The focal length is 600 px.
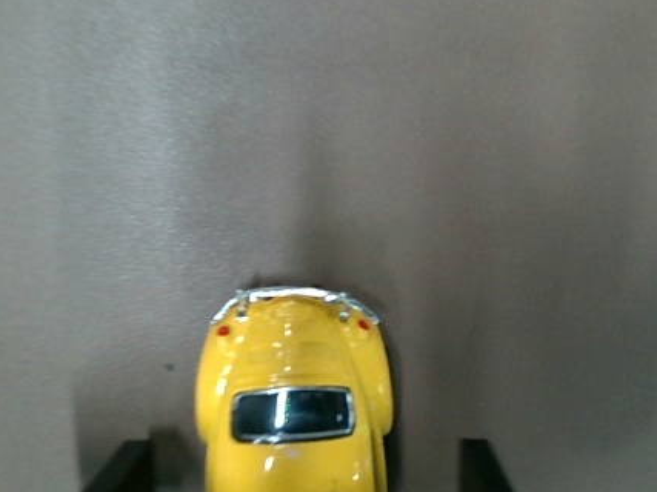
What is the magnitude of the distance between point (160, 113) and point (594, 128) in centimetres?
10.9

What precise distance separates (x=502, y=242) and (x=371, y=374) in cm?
5.0

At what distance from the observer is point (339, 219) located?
15.1cm

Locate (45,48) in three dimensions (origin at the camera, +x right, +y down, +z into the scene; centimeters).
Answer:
(-6.8, -4.8, 14.3)

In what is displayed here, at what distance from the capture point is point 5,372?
155mm

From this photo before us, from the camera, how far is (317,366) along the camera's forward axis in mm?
125

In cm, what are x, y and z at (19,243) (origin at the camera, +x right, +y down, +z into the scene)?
(-7.7, -0.1, 15.0)

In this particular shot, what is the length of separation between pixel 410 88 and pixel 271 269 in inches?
2.25

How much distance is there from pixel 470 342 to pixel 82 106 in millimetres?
114

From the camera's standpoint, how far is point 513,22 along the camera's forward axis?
0.474ft

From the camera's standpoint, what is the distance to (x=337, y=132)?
148 millimetres

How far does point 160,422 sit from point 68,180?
66mm

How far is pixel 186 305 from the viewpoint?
153mm

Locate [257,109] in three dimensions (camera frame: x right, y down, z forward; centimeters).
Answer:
(-1.7, -3.4, 14.7)

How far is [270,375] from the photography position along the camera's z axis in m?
0.123

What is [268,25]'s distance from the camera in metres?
0.144

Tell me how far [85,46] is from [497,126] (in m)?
0.103

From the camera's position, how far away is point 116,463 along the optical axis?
0.468 ft
